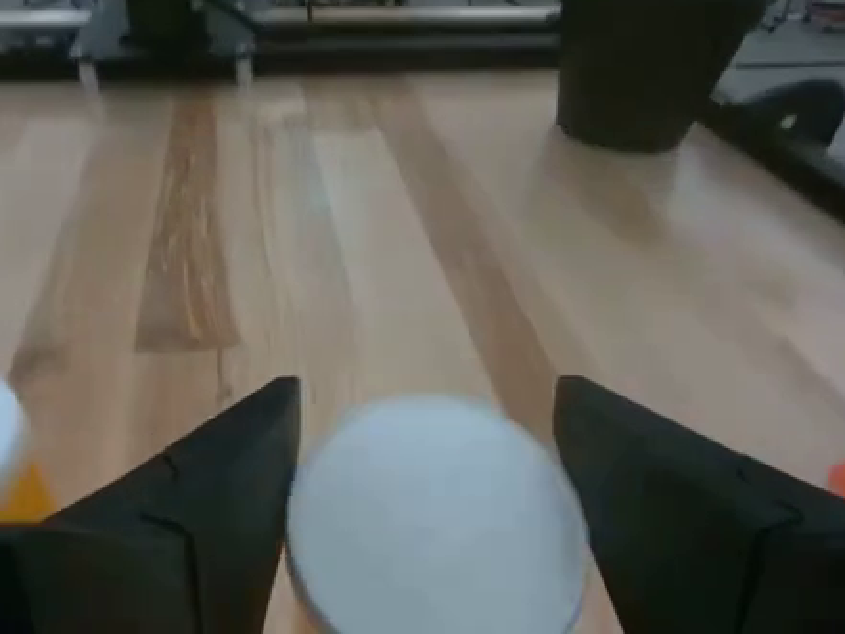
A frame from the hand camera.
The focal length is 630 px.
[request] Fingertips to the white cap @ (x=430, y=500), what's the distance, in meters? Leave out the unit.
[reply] 0.025
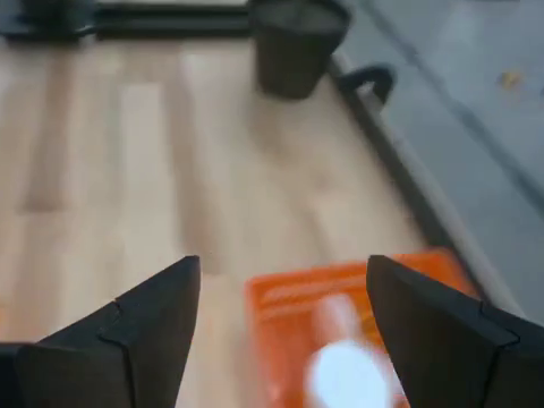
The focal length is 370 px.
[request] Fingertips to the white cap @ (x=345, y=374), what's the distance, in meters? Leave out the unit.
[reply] 0.125
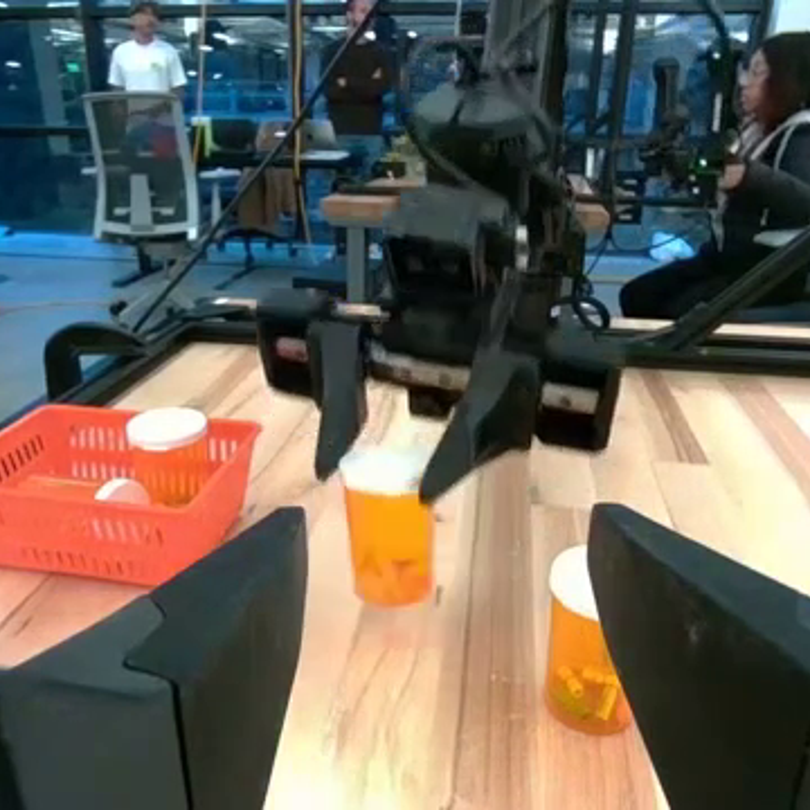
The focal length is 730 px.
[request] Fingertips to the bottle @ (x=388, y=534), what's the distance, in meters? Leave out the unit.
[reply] 0.225
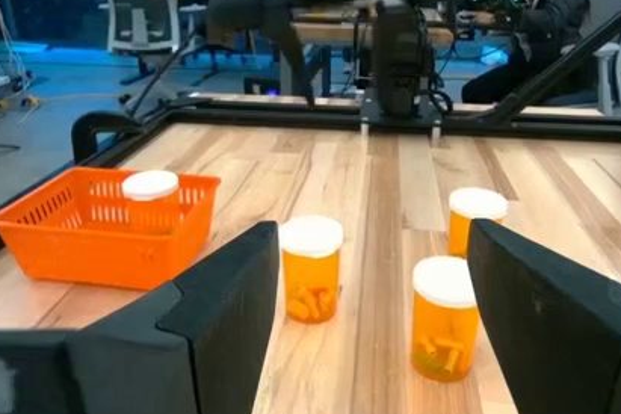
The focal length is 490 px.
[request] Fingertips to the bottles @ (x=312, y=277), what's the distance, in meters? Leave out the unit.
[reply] 0.237
